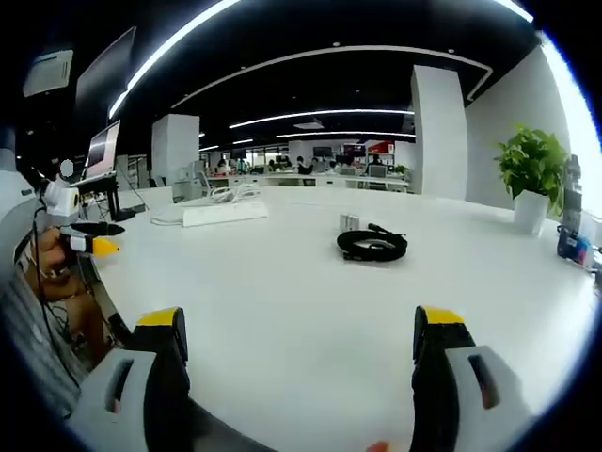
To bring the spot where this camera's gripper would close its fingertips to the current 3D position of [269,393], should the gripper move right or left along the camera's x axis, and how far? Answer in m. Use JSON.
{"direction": "left", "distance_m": 0.029}

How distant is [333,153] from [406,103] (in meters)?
2.53

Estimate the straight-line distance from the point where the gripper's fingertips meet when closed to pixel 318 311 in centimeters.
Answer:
4.0

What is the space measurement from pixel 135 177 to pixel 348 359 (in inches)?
241.23

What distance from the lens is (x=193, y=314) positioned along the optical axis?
145 mm

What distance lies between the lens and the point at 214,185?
3354 millimetres

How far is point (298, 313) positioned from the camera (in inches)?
6.29

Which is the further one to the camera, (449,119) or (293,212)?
(449,119)

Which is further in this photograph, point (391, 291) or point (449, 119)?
point (449, 119)

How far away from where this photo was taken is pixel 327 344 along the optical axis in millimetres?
126

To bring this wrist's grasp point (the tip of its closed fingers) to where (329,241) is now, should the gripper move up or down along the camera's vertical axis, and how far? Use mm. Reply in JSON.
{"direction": "up", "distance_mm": 29}

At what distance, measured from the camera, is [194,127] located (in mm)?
3900

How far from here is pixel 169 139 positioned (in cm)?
339.5

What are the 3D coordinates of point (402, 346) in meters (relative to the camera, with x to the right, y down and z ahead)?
(0.076, 0.090, 0.113)

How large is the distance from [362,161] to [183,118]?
15.605 ft

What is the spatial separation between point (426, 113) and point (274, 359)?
119.90 inches

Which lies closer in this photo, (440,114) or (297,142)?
(440,114)

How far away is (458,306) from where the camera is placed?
0.446ft

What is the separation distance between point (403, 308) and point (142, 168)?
6.04 metres

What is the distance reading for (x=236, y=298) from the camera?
0.17 meters

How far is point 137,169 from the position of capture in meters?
3.98

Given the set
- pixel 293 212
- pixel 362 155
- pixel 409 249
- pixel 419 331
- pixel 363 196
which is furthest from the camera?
pixel 362 155

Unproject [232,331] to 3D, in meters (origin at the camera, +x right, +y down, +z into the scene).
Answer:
(-0.052, 0.083, 0.132)

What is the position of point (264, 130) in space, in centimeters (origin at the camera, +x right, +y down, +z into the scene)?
(-100.9, -272.2, 519.8)

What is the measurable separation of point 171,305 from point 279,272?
4.95 inches

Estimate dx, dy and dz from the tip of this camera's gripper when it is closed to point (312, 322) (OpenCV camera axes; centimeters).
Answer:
(-0.1, 2.4, 2.1)

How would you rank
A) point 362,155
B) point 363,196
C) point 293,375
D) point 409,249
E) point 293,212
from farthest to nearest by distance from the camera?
point 362,155, point 363,196, point 293,212, point 409,249, point 293,375
